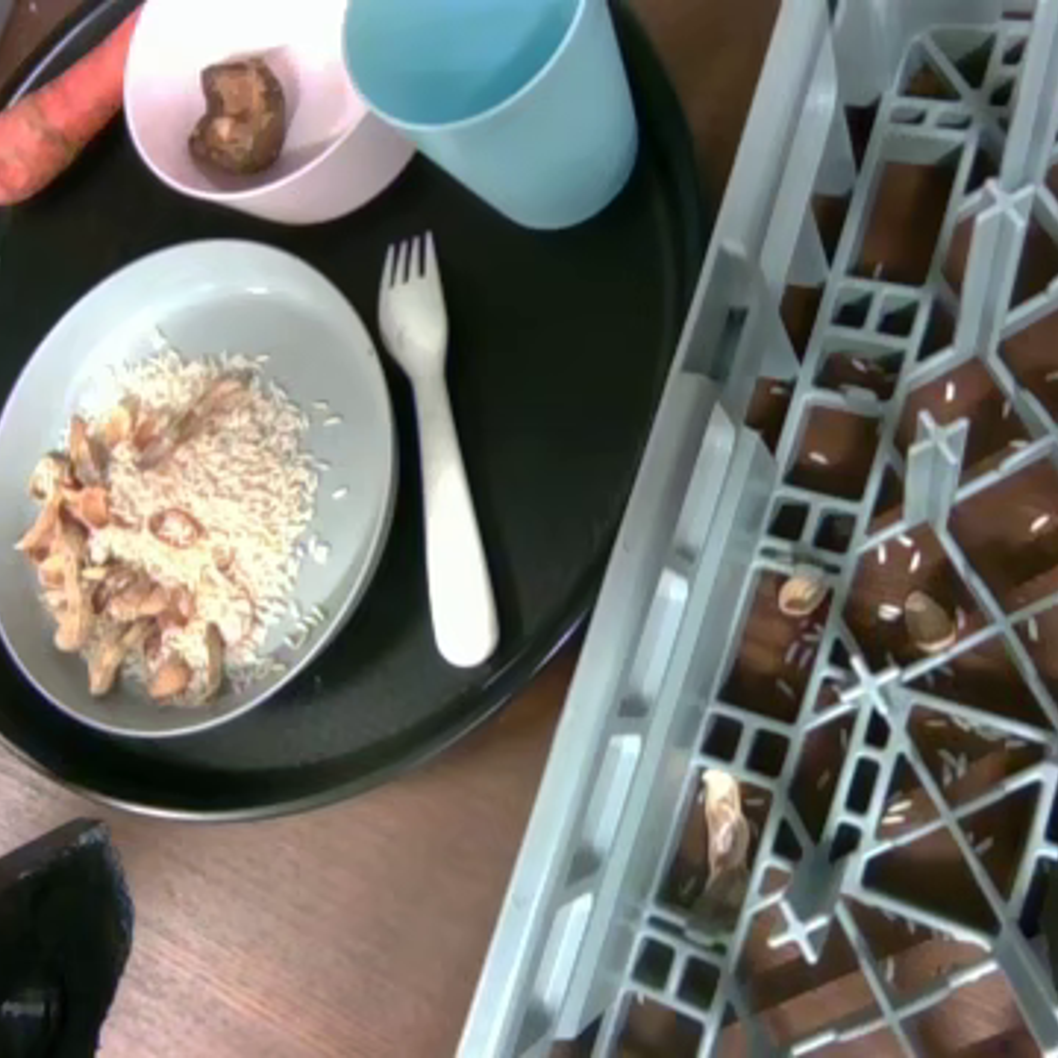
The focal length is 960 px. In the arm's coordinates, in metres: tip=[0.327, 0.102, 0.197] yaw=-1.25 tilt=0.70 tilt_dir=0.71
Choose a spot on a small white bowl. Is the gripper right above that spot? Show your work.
Small white bowl: pixel (342, 160)
Where the gripper would land: (777, 786)
Error right in the image ≈ -0.136 m
Error up in the image ≈ 0.204 m
Image right, in the arm's axes = (cos(yaw), sin(yaw)) = (cos(-1.25), sin(-1.25)) = (0.315, -0.949)
Image up, in the arm's axes = (-sin(yaw), cos(yaw)) = (0.949, 0.315)
Move = error right × image right + error up × image up = -0.136 × (0.315, -0.949) + 0.204 × (0.949, 0.315) = (0.151, 0.193) m
Target = tip + move = (0.327, 0.102) + (0.151, 0.193) = (0.478, 0.295) m
Distance to move = √(0.151² + 0.193²) = 0.245 m
Lined up (within 0.02 m)? 0.245 ≥ 0.02, so no
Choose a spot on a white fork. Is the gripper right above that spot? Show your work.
White fork: pixel (415, 327)
Where the gripper would land: (777, 786)
Error right in the image ≈ -0.121 m
Error up in the image ≈ 0.154 m
Image right, in the arm's axes = (cos(yaw), sin(yaw)) = (cos(-1.25), sin(-1.25)) = (0.315, -0.949)
Image up, in the arm's axes = (-sin(yaw), cos(yaw)) = (0.949, 0.315)
Move = error right × image right + error up × image up = -0.121 × (0.315, -0.949) + 0.154 × (0.949, 0.315) = (0.108, 0.163) m
Target = tip + move = (0.327, 0.102) + (0.108, 0.163) = (0.435, 0.265) m
Distance to move = √(0.108² + 0.163²) = 0.196 m
Lined up (within 0.02 m)? 0.196 ≥ 0.02, so no
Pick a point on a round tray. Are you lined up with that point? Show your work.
Round tray: pixel (565, 298)
Where the gripper would land: (777, 786)
Error right in the image ≈ -0.068 m
Error up in the image ≈ 0.163 m
Image right, in the arm's axes = (cos(yaw), sin(yaw)) = (cos(-1.25), sin(-1.25)) = (0.315, -0.949)
Image up, in the arm's axes = (-sin(yaw), cos(yaw)) = (0.949, 0.315)
Move = error right × image right + error up × image up = -0.068 × (0.315, -0.949) + 0.163 × (0.949, 0.315) = (0.133, 0.116) m
Target = tip + move = (0.327, 0.102) + (0.133, 0.116) = (0.460, 0.218) m
Distance to move = √(0.133² + 0.116²) = 0.176 m
Lined up (within 0.02 m)? 0.176 ≥ 0.02, so no
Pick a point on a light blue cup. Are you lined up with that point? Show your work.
Light blue cup: pixel (486, 74)
Where the gripper would land: (777, 786)
Error right in the image ≈ -0.084 m
Error up in the image ≈ 0.228 m
Image right, in the arm's axes = (cos(yaw), sin(yaw)) = (cos(-1.25), sin(-1.25)) = (0.315, -0.949)
Image up, in the arm's axes = (-sin(yaw), cos(yaw)) = (0.949, 0.315)
Move = error right × image right + error up × image up = -0.084 × (0.315, -0.949) + 0.228 × (0.949, 0.315) = (0.190, 0.152) m
Target = tip + move = (0.327, 0.102) + (0.190, 0.152) = (0.517, 0.254) m
Distance to move = √(0.190² + 0.152²) = 0.243 m
Lined up (within 0.02 m)? 0.243 ≥ 0.02, so no
